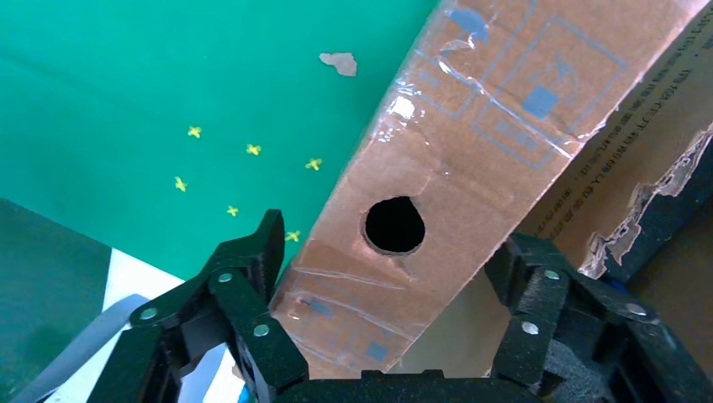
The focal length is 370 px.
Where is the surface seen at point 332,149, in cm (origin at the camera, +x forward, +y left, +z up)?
(32.7, 2.3, 5.0)

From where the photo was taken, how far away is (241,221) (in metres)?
0.379

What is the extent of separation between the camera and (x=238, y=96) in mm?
319

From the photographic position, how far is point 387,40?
0.914 feet

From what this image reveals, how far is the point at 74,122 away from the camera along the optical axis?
0.358 meters

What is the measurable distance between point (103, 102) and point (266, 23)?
0.182 metres

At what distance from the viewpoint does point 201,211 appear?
38.3 cm

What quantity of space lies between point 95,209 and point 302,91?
28.4cm

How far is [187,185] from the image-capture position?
37.1cm

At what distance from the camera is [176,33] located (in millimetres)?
303

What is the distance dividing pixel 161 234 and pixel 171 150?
0.108 m

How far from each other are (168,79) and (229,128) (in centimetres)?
6.6

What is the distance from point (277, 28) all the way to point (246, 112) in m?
0.076

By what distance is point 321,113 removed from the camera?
0.313 meters

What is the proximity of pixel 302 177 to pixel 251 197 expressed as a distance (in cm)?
5.9

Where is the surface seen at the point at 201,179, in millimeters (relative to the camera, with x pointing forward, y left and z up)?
(364, 157, 26)

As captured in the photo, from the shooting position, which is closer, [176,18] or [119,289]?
[176,18]

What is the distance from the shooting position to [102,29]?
31.2 centimetres

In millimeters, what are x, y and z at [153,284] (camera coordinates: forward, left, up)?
(447, 252, -97)

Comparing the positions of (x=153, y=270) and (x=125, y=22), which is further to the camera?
(x=153, y=270)

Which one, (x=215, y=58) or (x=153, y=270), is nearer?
(x=215, y=58)
